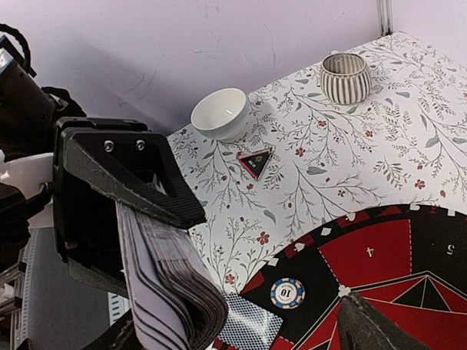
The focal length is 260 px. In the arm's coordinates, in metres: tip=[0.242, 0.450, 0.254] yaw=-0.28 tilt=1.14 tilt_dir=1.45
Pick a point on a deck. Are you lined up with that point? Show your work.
Deck: at (168, 292)
Where the gripper would land if it went straight down: (250, 309)
Error right in the image ≈ -0.012 m
Error up in the image ≈ 0.000 m
Image right, in the arm's axes = (cos(yaw), sin(yaw)) = (cos(-0.28), sin(-0.28)) = (0.961, -0.276)
Image up, in the arm's axes = (-sin(yaw), cos(yaw)) = (0.276, 0.961)
Move = error right · image right + error up · image up = -0.012 · (0.961, -0.276) + 0.000 · (0.276, 0.961) = (-0.012, 0.003) m
Target = tip + move = (0.242, 0.450) + (-0.012, 0.003) = (0.230, 0.453) m
Distance to move = √((-0.012)² + 0.003²) = 0.012 m
Lined up (within 0.02 m)? 0.012 < 0.02, so yes
